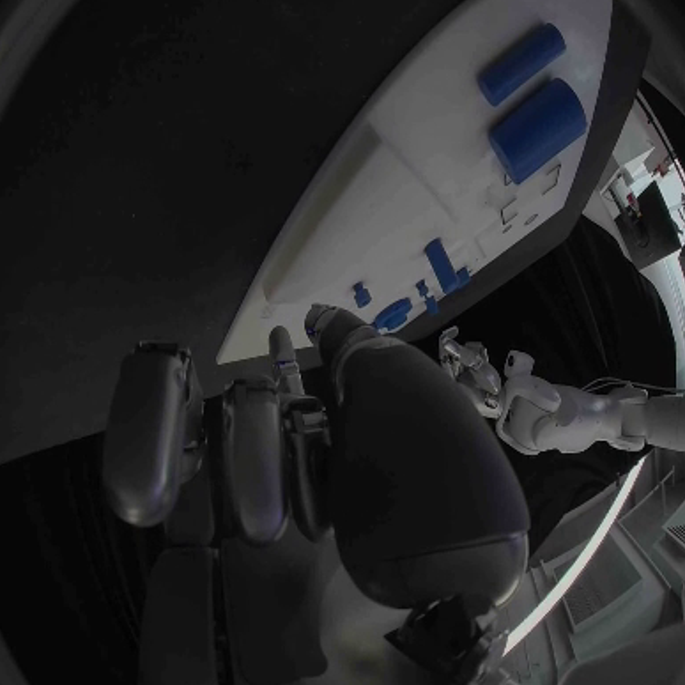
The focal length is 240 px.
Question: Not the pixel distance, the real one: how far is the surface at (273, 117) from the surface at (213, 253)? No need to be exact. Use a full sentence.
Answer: The estimated distance from the surface at (213, 253) to the surface at (273, 117) is 70 mm.

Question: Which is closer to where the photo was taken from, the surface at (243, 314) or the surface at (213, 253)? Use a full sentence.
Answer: Between the surface at (243, 314) and the surface at (213, 253), the lens is nearest to the surface at (213, 253).

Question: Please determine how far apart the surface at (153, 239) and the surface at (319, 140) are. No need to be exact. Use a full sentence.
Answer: From the surface at (153, 239) to the surface at (319, 140) it is 88 mm.

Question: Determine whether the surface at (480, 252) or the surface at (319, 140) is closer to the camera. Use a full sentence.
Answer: From the camera's viewpoint, the closer of the surface at (480, 252) and the surface at (319, 140) is the surface at (319, 140).

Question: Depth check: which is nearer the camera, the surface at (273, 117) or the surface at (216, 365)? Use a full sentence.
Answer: Between the surface at (273, 117) and the surface at (216, 365), the one more in the foreground is the surface at (273, 117).

